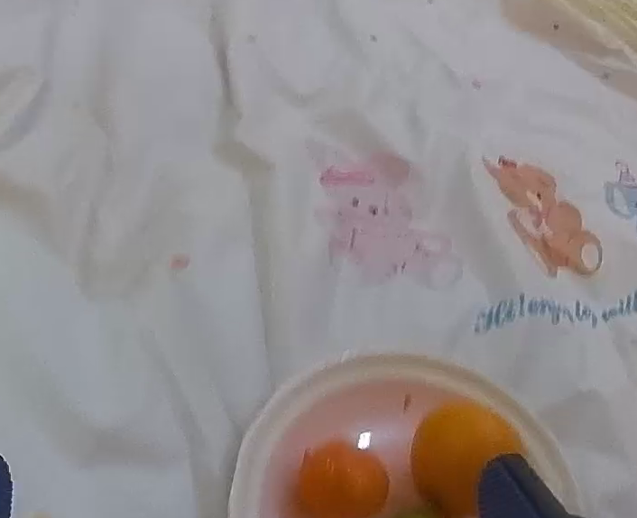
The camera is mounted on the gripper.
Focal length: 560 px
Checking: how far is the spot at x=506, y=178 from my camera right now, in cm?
47.6 cm
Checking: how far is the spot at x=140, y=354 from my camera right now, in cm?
27.7 cm
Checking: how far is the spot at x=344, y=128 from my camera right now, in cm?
47.6 cm
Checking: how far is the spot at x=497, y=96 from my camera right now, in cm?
58.7 cm
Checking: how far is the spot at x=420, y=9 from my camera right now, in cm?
73.6 cm
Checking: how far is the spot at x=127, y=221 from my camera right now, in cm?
33.8 cm
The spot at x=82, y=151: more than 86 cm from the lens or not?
No
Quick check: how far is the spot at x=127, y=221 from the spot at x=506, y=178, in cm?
32.5 cm
